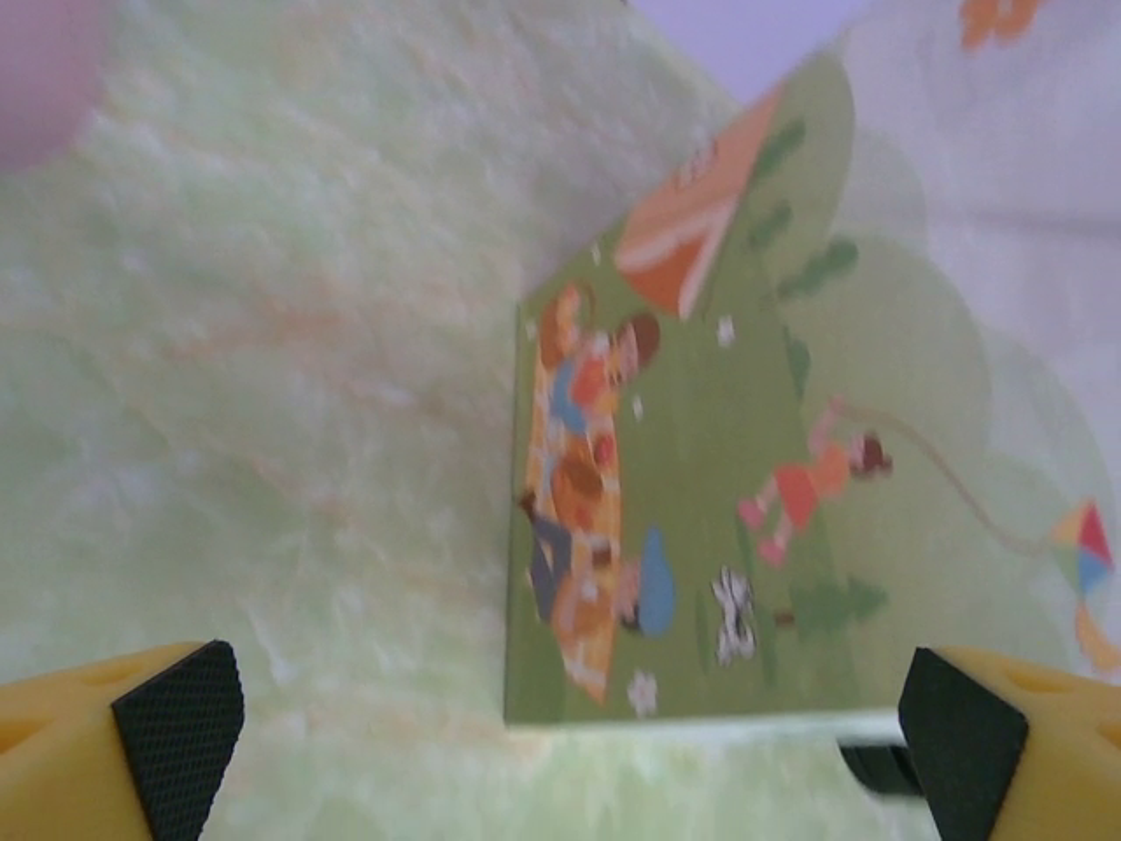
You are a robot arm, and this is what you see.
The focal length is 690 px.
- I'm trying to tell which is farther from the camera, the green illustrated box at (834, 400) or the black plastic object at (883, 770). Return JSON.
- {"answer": "black plastic object"}
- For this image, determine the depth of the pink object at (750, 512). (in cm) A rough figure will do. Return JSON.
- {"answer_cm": 21}
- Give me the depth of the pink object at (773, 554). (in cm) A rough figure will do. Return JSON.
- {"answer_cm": 20}
